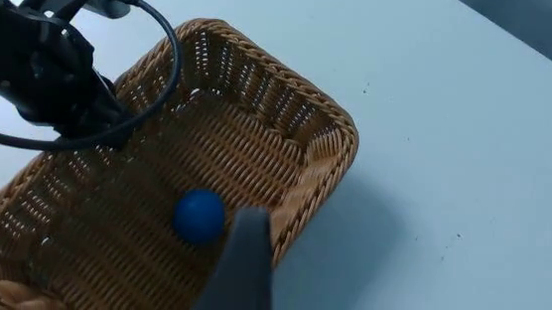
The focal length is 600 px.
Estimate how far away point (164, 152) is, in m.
0.56
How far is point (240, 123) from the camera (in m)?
0.58
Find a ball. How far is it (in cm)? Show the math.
Pixel: (200, 215)
Opposite edges: (199, 189), (199, 243)
Size in the image = 243 - 189 = 54 px
Physical size: about 4.4 cm
Distance from the camera = focal length * physical size / size in the image = 600 * 4.4 / 54 = 48.9 cm
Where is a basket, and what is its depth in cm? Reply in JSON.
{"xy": [314, 103], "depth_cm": 52.7}
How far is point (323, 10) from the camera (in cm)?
66.3
